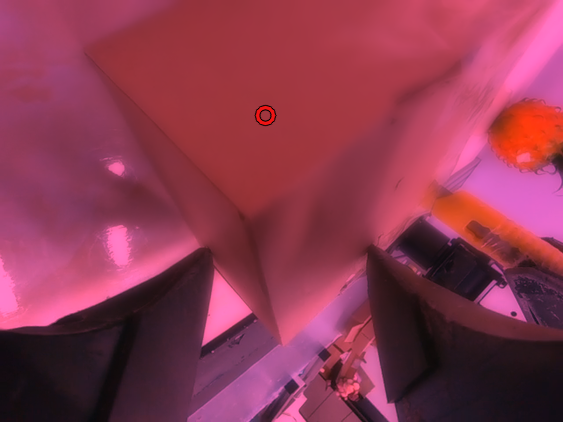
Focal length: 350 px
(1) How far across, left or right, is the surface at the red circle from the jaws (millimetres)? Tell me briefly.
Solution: Estimate: 5 mm left.
